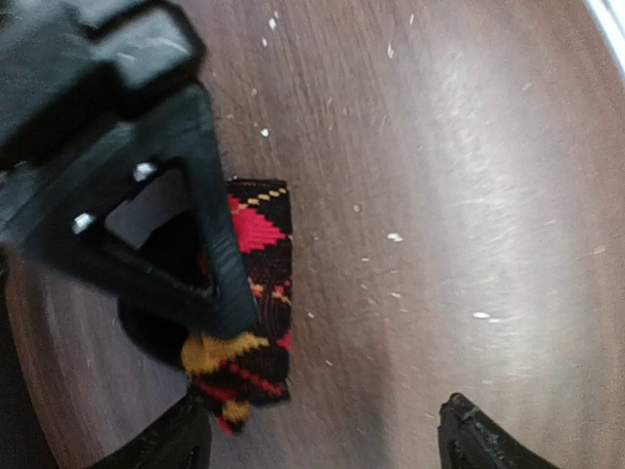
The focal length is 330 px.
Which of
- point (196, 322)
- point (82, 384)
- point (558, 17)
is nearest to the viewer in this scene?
point (196, 322)

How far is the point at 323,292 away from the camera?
5.38 inches

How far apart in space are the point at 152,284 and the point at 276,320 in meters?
0.046

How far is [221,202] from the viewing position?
8.9cm

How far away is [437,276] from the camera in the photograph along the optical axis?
0.130 m

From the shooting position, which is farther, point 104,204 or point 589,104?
point 589,104

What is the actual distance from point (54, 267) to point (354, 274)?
108 millimetres

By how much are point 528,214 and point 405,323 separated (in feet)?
0.238

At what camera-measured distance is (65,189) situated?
0.197ft

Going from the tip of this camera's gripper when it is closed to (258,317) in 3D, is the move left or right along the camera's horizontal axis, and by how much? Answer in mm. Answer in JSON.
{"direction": "left", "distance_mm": 23}

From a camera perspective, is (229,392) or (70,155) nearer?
(70,155)

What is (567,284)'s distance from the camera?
0.121 metres

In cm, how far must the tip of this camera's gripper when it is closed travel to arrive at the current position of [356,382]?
4.5

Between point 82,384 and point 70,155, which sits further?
point 82,384

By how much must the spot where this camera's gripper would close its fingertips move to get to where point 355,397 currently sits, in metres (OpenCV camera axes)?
(0.014, 0.015, 0.042)

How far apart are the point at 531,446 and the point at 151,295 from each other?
18.3cm

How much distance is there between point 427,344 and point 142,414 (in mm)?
158

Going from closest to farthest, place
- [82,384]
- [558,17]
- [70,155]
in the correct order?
[70,155] < [558,17] < [82,384]

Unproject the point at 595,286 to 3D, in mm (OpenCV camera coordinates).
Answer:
(131, 20, 119)

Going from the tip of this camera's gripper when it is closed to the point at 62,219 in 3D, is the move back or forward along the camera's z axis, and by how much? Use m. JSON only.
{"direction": "back", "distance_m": 0.031}

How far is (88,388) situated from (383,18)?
26.7 centimetres

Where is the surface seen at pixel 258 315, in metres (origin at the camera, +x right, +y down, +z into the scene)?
(-0.022, 0.024, 0.110)

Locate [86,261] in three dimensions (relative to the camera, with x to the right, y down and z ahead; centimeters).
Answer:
(-6.1, 0.4, 7.1)

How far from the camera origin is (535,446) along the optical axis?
0.122m

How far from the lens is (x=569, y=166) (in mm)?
121

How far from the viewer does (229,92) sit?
0.470 ft

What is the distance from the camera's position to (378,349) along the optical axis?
133mm
